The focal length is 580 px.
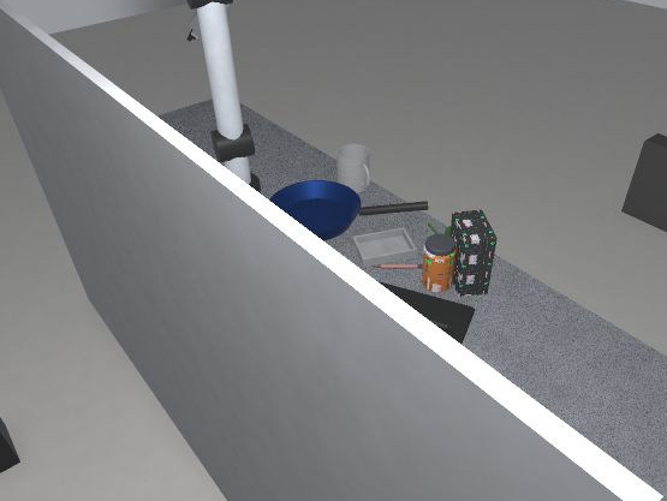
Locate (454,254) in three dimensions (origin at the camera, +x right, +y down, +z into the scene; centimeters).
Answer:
(25.5, 0.7, 120.3)

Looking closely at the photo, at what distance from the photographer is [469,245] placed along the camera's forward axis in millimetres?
1157

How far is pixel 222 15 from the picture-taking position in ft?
4.27

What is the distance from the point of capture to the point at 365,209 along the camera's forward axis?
56.72 inches

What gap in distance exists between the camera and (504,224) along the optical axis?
98.05 inches

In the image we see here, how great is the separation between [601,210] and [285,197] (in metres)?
1.66

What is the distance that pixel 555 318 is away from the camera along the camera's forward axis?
3.863ft

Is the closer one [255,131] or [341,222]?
[341,222]

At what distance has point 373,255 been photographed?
4.472 feet

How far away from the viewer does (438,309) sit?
119.7 cm

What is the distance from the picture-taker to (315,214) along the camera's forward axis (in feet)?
4.94

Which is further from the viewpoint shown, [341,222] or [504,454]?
[341,222]

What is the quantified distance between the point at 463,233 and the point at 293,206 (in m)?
0.53

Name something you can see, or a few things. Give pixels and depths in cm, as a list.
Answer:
- jar (439, 263): 119.8 cm
- tray (383, 246): 138.7 cm
- pan (331, 207): 152.9 cm
- box (472, 252): 116.9 cm

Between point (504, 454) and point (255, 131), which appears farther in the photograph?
point (255, 131)

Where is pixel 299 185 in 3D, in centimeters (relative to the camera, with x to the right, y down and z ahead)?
(-8.9, -17.5, 155.6)

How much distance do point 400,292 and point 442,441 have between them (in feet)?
2.56

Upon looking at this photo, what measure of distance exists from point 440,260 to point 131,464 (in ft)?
3.58
